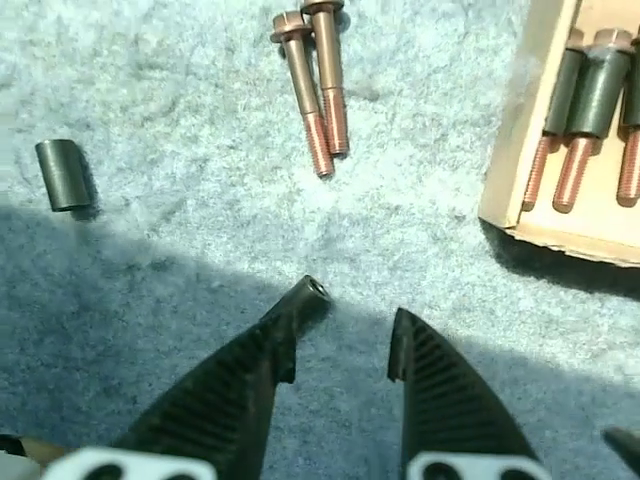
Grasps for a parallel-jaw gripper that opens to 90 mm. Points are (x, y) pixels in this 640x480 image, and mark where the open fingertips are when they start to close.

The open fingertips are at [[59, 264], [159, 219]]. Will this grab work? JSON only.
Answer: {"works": false, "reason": "misses"}

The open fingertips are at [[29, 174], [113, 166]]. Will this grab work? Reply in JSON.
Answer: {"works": true}

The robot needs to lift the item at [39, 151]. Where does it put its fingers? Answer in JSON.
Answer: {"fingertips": [[38, 183], [103, 167]]}

